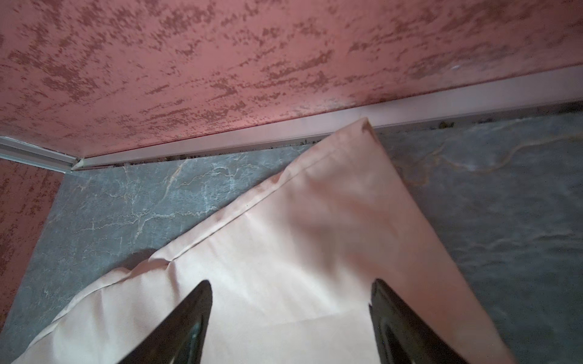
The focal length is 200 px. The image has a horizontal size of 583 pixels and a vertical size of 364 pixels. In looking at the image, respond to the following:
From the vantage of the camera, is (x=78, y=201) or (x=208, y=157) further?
(x=78, y=201)

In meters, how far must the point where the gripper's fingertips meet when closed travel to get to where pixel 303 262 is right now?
0.050

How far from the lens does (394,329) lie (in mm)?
71

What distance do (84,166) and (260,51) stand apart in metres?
0.540

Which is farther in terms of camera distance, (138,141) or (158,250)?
(138,141)

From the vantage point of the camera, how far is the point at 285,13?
0.108 metres

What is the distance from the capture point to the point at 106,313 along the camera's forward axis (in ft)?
0.643

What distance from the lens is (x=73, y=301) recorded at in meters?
0.231

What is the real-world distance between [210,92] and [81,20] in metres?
0.084

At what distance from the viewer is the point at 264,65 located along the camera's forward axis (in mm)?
145

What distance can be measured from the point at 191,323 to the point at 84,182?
0.477 metres

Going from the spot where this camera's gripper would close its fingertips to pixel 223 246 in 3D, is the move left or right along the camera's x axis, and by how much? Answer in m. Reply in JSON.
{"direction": "left", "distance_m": 0.053}

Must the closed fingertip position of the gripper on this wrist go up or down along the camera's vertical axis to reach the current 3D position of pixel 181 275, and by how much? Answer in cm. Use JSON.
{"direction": "down", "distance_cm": 3.4}

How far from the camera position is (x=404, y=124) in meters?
0.142

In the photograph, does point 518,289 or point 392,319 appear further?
point 518,289

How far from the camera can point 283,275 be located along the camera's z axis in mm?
147

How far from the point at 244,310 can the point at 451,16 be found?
0.210 m

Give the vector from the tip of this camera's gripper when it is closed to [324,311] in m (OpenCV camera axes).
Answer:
(0.024, 0.029, 0.035)

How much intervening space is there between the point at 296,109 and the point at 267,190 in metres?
0.079

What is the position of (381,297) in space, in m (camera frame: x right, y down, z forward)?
(0.036, 0.043, 0.078)

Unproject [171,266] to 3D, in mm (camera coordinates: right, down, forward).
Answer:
(-108, 79, 191)

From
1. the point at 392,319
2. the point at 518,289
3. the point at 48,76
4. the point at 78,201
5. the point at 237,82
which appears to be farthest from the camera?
the point at 78,201

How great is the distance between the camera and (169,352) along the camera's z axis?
0.212 ft

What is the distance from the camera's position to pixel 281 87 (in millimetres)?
163

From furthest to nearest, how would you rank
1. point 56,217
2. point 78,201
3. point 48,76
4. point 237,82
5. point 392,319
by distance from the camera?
point 56,217 → point 78,201 → point 48,76 → point 237,82 → point 392,319

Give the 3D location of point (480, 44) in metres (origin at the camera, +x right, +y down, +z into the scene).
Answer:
(0.105, -0.067, 0.111)

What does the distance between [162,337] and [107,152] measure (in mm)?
498
